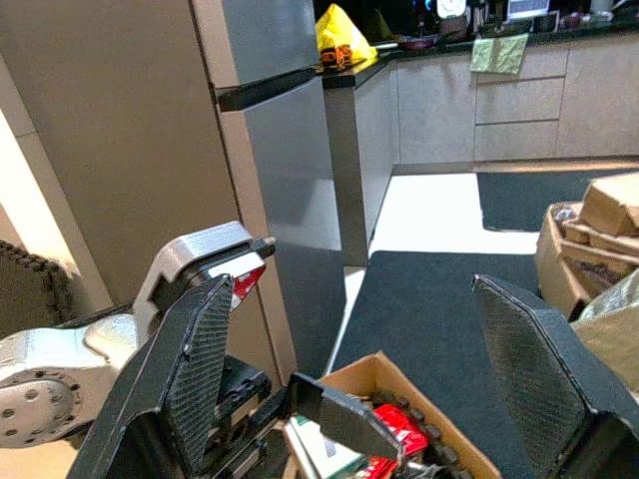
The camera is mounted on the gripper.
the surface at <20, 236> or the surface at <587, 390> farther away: The surface at <20, 236>
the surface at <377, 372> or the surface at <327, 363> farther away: The surface at <327, 363>
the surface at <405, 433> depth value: 88.7 centimeters
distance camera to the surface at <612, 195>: 104.0 centimeters
